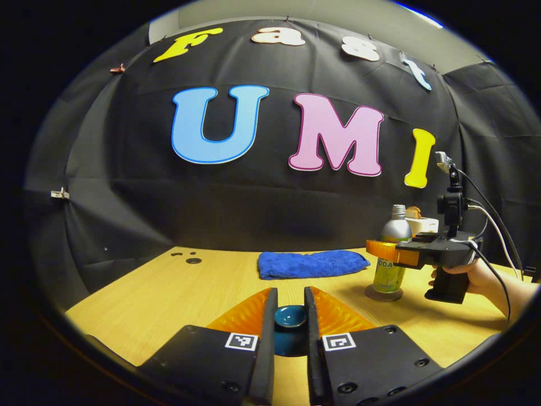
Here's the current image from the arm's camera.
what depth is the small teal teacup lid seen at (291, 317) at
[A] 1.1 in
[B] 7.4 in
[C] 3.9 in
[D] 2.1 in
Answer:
[C]
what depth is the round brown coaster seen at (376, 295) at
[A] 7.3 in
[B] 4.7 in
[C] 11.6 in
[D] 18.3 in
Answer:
[C]
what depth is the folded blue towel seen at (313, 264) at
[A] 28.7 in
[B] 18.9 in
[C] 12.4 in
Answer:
[B]
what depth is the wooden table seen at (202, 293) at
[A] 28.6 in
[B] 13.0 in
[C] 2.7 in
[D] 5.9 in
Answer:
[B]
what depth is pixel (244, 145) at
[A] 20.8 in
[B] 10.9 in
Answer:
[A]
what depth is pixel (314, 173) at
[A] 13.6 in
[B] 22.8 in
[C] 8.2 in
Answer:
[B]
